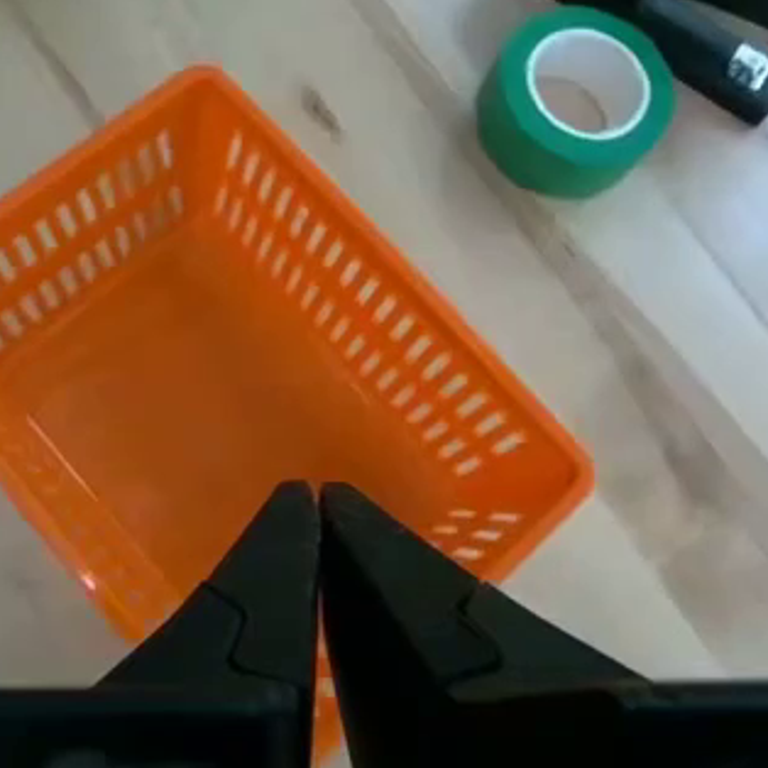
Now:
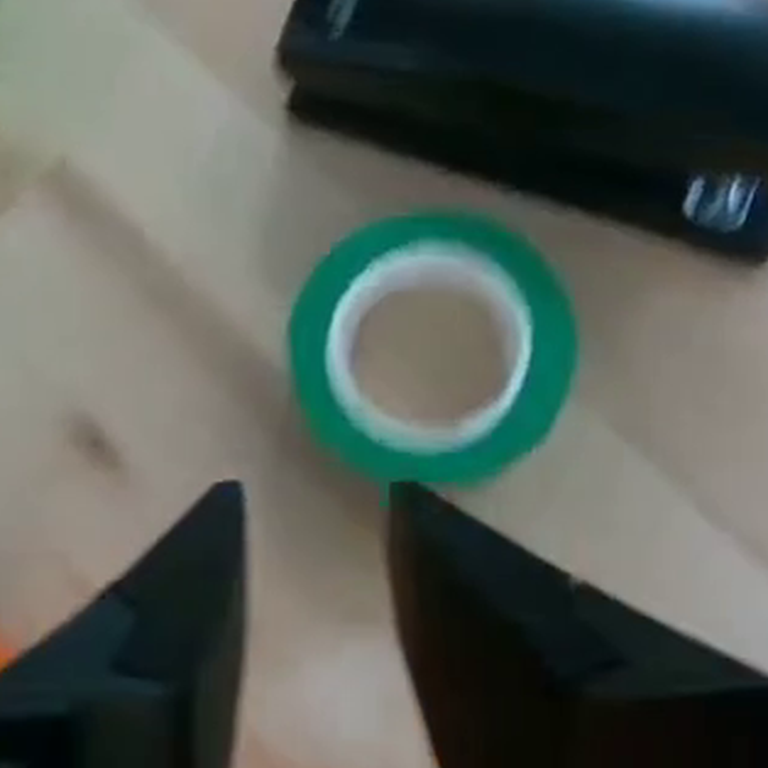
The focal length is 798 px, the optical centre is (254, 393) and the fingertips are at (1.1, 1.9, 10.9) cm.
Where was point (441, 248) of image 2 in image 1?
[605, 29]
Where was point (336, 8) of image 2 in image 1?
out of view
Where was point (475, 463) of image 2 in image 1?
[611, 154]
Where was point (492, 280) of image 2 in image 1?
[633, 54]
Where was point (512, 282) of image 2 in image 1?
[644, 59]
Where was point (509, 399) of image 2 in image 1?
[635, 122]
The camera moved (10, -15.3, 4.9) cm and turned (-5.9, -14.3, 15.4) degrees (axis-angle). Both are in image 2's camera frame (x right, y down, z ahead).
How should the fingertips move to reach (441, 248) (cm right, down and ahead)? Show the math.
Same point in image 1: (605, 29)
Lens distortion: small
With the camera's turn undone = (605, 29) rotated by (5.9, 14.3, -15.4) degrees = (755, -270)
Parallax in y = -270 - 248 = -518 px
Pixels from centre = -270 - 393 = -663 px
Depth = (focal length · move down - pixels from centre · move ahead) / parallax = (798 · (-15.3) - (-663) · 4.9) / (-518) = (-12209.4 - (-3248.7)) / (-518) = -8960.7 / (-518) = 17.3 cm
Right of the camera = (x - centre x) · depth / focal length = (441 - 254) · 17.3 / 798 = 4.1 cm
Down from the camera = (y - centre y) · depth / focal length = (248 - 393) · 17.3 / 798 = -3.1 cm
Offset = (right, down, depth) - fingertips = (4.1, -3.1, 17.3) - (1.1, 1.9, 10.9) = (3.0, -5.0, 6.4) cm
Between the fingers? no
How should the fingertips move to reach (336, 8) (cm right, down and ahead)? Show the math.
Same point in image 1: out of view, so can't triangulate
Depth ≈ 17.3 cm
Right of the camera = (x - centre x) · depth / focal length = (336 - 254) · 17.3 / 798 = 1.8 cm
Down from the camera = (y - centre y) · depth / focal length = (8 - 393) · 17.3 / 798 = -8.3 cm
Offset = (right, down, depth) - fingertips = (1.8, -8.3, 17.3) - (1.1, 1.9, 10.9) = (0.7, -10.2, 6.4) cm
Between the fingers? no
